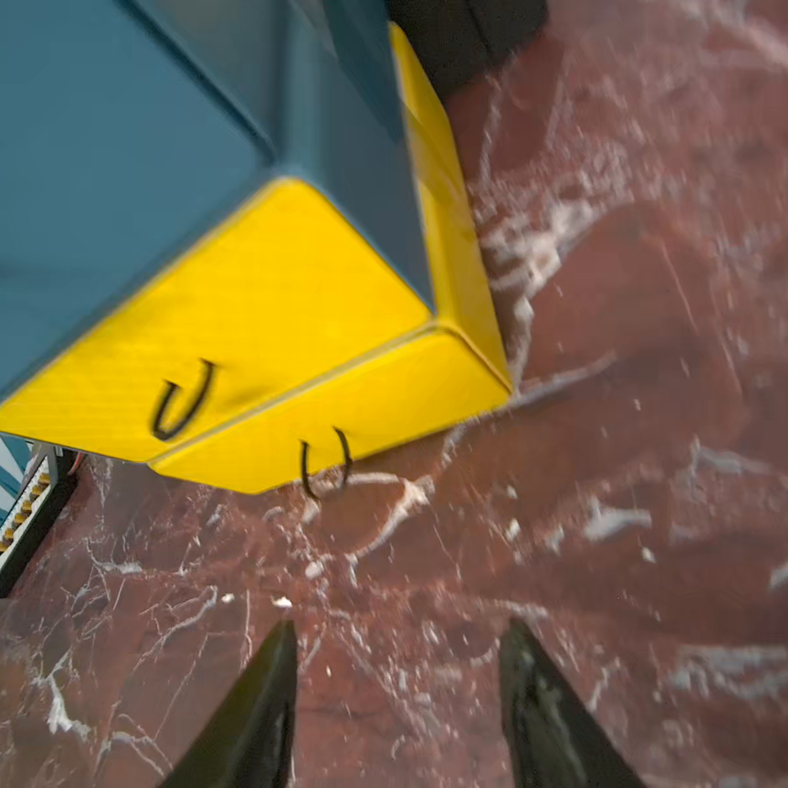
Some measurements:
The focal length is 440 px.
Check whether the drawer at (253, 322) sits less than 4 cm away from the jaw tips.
No

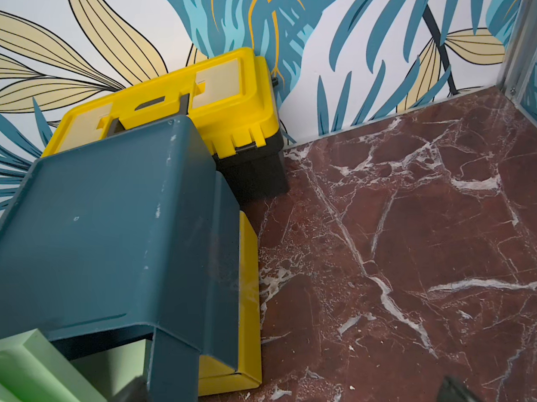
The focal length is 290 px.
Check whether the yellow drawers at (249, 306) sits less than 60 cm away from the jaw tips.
Yes

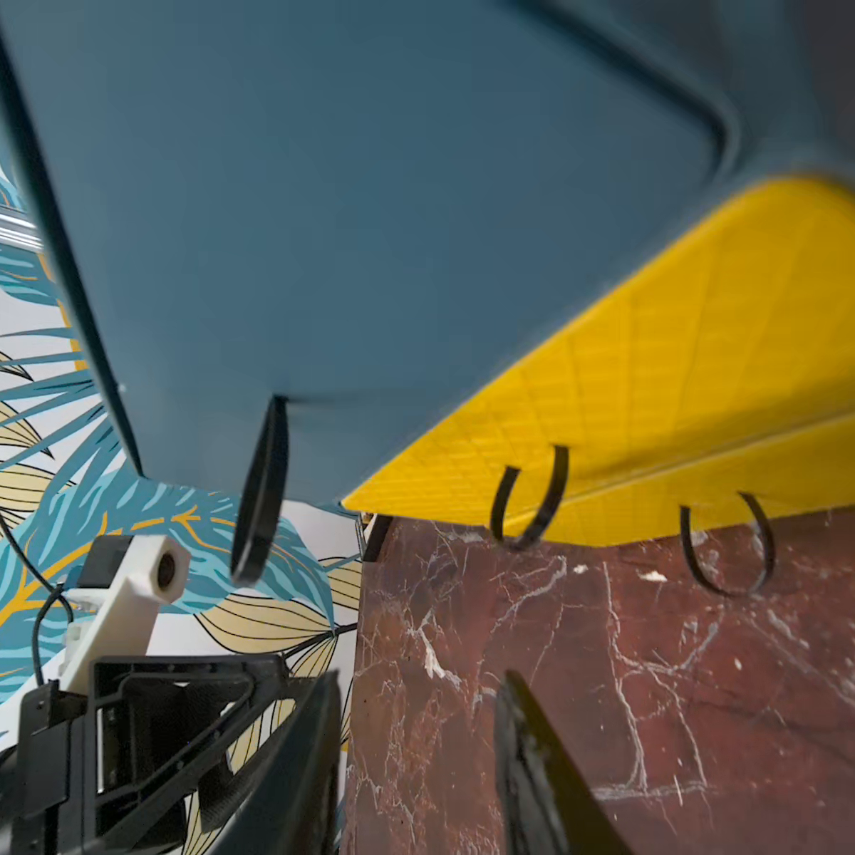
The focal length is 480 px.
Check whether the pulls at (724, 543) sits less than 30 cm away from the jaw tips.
Yes

